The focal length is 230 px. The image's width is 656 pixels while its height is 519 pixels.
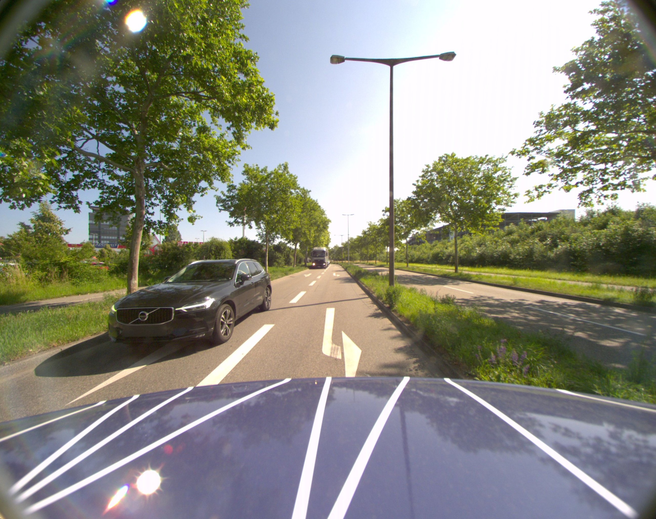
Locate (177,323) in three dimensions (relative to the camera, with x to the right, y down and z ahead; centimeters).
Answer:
(-240, 98, 365)

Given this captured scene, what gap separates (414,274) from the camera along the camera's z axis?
25.4 meters

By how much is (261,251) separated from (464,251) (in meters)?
36.9

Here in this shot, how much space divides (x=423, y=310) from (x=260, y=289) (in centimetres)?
449

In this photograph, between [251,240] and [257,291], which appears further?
[251,240]

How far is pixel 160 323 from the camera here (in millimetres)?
3658

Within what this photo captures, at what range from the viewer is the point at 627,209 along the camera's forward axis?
2346 centimetres

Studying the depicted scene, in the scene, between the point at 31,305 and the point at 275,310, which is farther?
the point at 31,305

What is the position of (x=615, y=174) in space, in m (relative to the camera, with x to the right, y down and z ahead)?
(11.69, -3.56, 9.42)

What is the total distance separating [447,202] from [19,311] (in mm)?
24901

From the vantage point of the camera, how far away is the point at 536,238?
2889cm

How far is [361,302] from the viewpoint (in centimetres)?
883

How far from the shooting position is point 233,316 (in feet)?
15.9

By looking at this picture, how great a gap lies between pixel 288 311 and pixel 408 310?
12.4 feet

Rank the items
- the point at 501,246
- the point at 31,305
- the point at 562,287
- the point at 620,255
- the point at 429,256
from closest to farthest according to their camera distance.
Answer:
the point at 31,305 → the point at 562,287 → the point at 620,255 → the point at 501,246 → the point at 429,256

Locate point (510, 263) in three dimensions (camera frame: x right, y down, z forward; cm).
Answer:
(2337, 17, 2976)

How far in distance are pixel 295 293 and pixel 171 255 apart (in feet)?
46.9

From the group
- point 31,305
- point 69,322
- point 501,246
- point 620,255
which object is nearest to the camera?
point 69,322

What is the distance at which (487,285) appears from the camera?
46.9ft

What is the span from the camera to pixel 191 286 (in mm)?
6063

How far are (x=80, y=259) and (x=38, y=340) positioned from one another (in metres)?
12.5

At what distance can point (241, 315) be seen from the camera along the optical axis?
526cm
